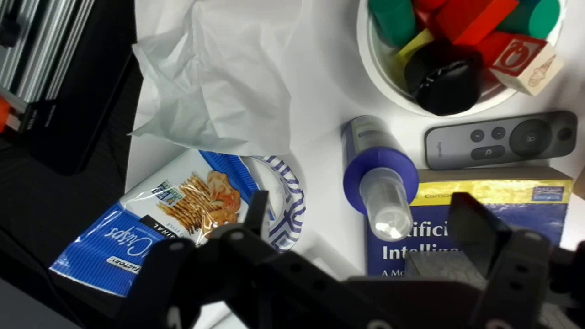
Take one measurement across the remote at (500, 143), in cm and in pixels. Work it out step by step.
Real size ≈ 4.6 cm
Opposite edges: (498, 119), (503, 163)
Apparent size = sqrt((503 - 498)^2 + (163 - 119)^2) = 44 px
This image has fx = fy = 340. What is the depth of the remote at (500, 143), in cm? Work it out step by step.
Distance = focal length * real size / apparent size = 340 * 4.6 / 44 = 35.5 cm
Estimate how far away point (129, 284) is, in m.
0.342
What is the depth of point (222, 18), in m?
0.318
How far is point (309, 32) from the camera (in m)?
0.326
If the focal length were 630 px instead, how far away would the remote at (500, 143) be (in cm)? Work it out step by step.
Distance = focal length * real size / apparent size = 630 * 4.6 / 44 = 65.9 cm
